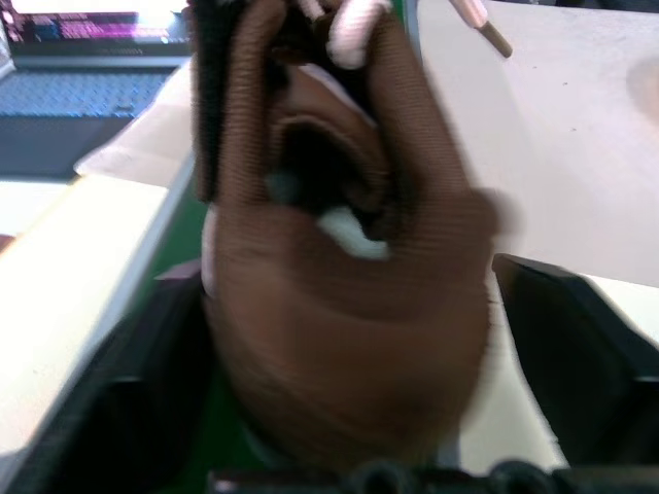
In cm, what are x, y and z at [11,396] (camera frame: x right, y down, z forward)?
(-11.5, 5.4, 14.5)

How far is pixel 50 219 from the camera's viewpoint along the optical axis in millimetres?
211

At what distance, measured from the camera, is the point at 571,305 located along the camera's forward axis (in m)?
0.073

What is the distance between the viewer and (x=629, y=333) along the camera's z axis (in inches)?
2.59

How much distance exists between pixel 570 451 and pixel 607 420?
11 mm

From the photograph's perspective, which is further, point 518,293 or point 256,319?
point 518,293

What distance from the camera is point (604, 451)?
0.067 m

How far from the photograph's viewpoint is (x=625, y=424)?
0.064m

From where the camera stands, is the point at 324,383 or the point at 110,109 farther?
the point at 110,109

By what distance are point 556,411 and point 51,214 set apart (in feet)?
0.789

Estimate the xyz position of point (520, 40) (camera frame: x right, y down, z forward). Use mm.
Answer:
(160, -174, 341)

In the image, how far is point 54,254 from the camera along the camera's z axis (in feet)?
0.637

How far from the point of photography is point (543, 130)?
25.5cm

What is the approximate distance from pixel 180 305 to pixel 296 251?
0.071ft

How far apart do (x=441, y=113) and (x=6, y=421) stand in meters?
0.170

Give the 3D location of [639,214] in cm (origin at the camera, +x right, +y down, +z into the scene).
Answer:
(15.7, -1.6, 20.4)

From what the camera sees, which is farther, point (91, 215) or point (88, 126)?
point (88, 126)

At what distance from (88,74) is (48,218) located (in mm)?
341

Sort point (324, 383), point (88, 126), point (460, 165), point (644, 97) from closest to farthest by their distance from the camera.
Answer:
point (324, 383) → point (460, 165) → point (644, 97) → point (88, 126)

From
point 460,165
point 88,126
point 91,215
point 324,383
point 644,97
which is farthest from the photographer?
point 88,126

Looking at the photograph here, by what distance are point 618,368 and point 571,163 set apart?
206mm

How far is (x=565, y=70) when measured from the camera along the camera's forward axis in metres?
0.304

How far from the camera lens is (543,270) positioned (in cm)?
8.3
